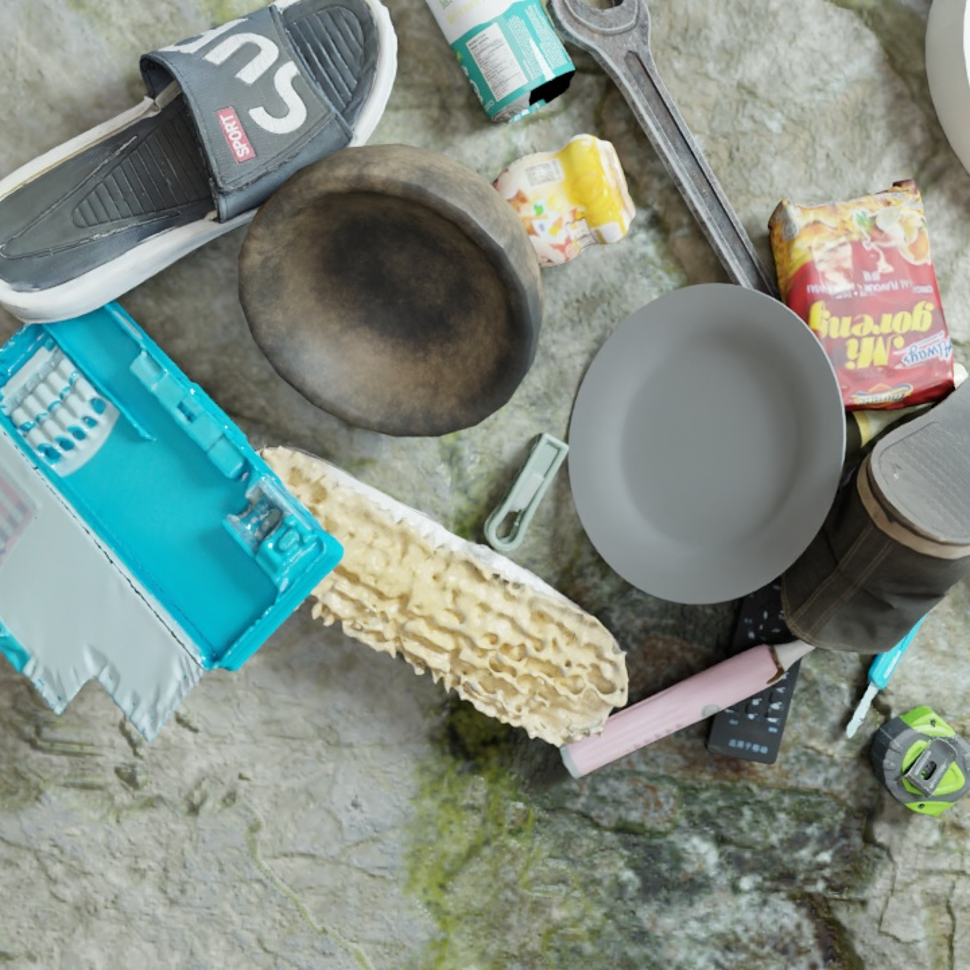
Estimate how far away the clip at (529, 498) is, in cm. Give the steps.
Edges: (553, 436), (495, 550)
Physical span parallel to the image plane ~ 7.6 cm
Span in pixels = sqrt((553 - 495)**2 + (550 - 436)**2) = 128 px
Focal length ~ 1240 px
Depth = focal length * physical span / span in pixels = 1240 * 7.6 / 128 = 73.6 cm
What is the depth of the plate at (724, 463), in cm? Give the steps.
Edges: (706, 284), (706, 605)
Physical span parallel to the image plane ~ 17.9 cm
Span in pixels = 605 - 284 = 321 px
Depth = focal length * physical span / span in pixels = 1240 * 17.9 / 321 = 69.1 cm
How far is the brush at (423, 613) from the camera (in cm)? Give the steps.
Edges: (261, 456), (624, 660)
Physical span parallel to the image plane ~ 24.4 cm
Span in pixels = sqrt((624 - 261)**2 + (660 - 456)**2) = 416 px
Depth = focal length * physical span / span in pixels = 1240 * 24.4 / 416 = 72.7 cm
